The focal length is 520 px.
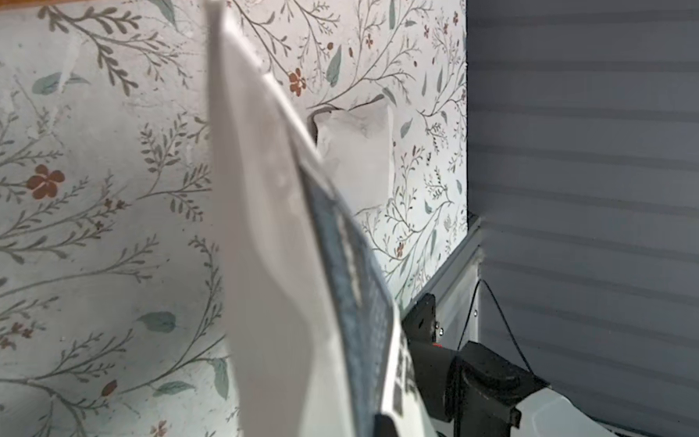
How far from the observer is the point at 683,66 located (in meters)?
0.608

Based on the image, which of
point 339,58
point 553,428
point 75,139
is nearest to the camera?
point 75,139

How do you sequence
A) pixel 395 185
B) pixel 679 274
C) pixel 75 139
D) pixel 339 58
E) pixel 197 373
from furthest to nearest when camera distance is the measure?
pixel 679 274 → pixel 395 185 → pixel 339 58 → pixel 197 373 → pixel 75 139

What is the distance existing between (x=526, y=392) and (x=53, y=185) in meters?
0.398

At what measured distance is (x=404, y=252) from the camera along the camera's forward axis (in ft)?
1.830

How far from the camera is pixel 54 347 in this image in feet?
0.777

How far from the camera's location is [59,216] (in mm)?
228

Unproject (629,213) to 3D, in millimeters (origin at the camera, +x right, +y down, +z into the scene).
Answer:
(371, -9, 692)

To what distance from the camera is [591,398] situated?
2.664 feet

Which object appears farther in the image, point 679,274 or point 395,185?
point 679,274

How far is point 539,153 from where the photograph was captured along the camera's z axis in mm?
722

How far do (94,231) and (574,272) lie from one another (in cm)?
67.4

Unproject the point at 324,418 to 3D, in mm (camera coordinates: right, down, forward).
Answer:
(-3, 25, 77)

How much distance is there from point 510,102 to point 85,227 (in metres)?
0.611

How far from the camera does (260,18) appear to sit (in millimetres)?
315

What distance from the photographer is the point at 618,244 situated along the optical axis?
0.711 metres

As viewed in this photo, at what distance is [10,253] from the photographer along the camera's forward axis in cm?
21.4

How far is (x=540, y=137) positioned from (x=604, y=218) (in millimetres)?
132

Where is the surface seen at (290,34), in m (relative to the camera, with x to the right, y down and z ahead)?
(-0.040, -0.118, 0.344)

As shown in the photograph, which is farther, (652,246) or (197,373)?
(652,246)

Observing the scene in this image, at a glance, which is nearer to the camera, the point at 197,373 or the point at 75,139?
the point at 75,139

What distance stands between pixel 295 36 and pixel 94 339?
209 millimetres

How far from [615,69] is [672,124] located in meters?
0.093
